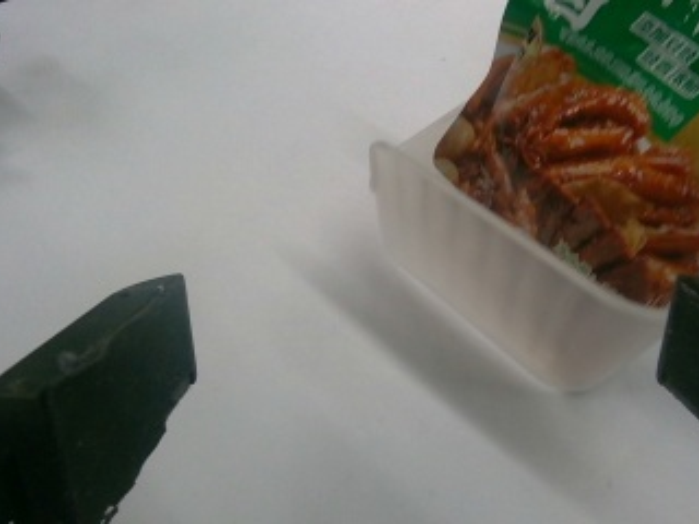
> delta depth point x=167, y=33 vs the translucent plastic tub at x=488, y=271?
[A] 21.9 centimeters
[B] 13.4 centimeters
A
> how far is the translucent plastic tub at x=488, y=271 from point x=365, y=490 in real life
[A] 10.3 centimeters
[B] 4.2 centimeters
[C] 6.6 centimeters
A
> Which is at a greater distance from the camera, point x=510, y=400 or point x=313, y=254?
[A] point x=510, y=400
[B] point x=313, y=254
B
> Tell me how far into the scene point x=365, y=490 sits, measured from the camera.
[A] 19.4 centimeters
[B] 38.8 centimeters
A
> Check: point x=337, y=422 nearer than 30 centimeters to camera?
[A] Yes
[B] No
A
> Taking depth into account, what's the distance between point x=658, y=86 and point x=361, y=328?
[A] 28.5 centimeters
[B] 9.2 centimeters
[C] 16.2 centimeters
C
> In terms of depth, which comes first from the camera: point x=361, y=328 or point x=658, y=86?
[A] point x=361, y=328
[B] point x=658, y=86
B
